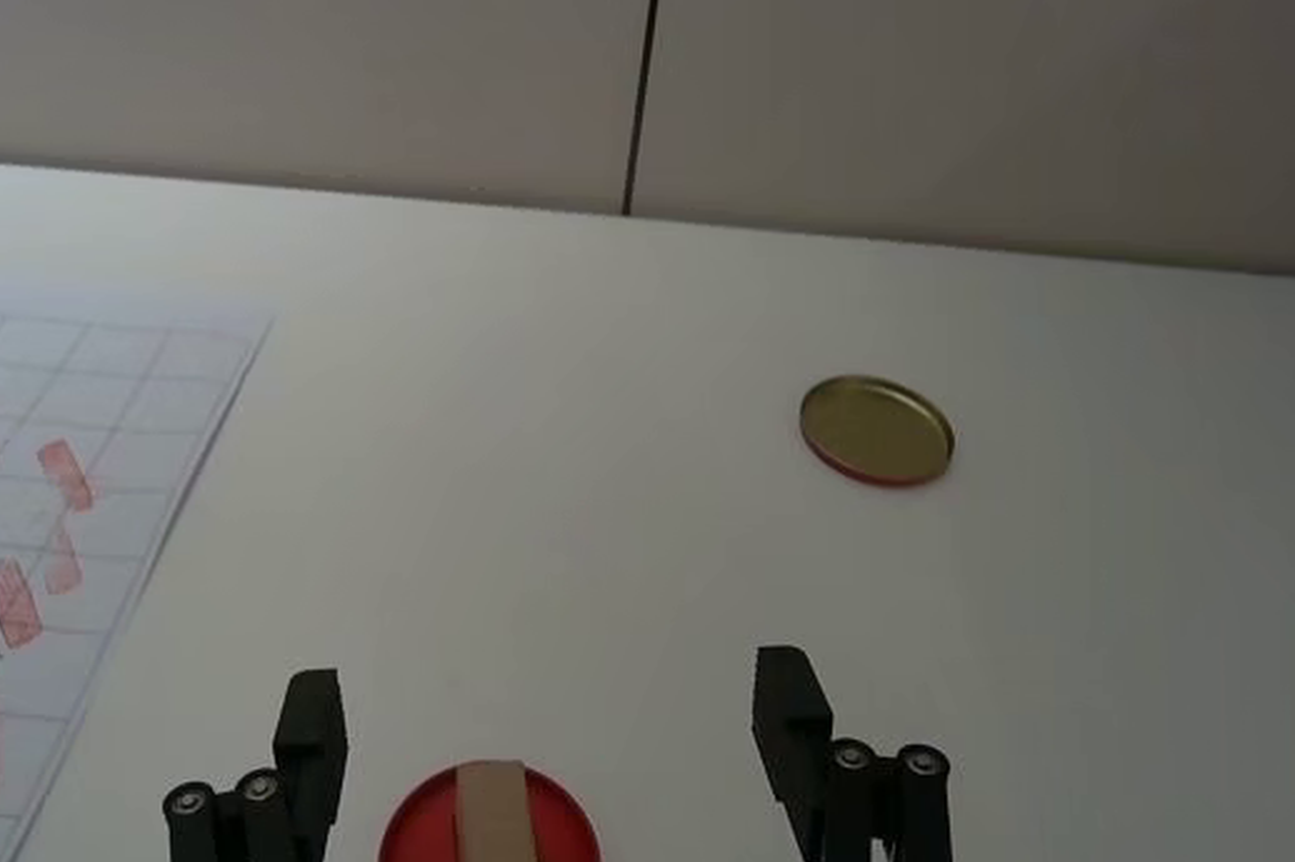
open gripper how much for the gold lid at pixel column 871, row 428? 2.5 inches
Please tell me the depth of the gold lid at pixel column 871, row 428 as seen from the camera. 16.0 inches
